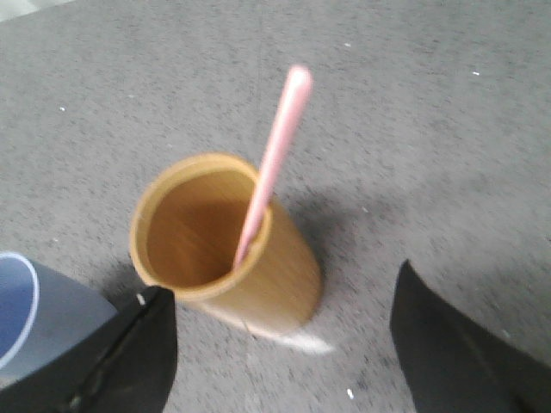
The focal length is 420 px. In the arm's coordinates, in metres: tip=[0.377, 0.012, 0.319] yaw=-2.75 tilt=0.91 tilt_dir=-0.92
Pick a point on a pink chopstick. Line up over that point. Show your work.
Pink chopstick: pixel (295, 94)
Where the gripper would land: (382, 384)
Offset right in the image ≈ 0.007 m (as if seen from straight overhead; perspective puts the point's pixel left of the landing spot)
Offset up in the image ≈ 0.078 m
Image right, in the arm's axes = (cos(yaw), sin(yaw)) = (cos(-2.75), sin(-2.75)) = (-0.924, -0.382)
Image up, in the arm's axes = (-sin(yaw), cos(yaw)) = (0.382, -0.924)
Move = offset right × image right + offset up × image up = 0.007 × (-0.924, -0.382) + 0.078 × (0.382, -0.924) = (0.023, -0.075) m
Goal = tip + move = (0.377, 0.012) + (0.023, -0.075) = (0.400, -0.063) m
Length of the move = √(0.023² + (-0.075)²) = 0.078 m
Lined up already (within 0.02 m)? 0.078 ≥ 0.02, so no
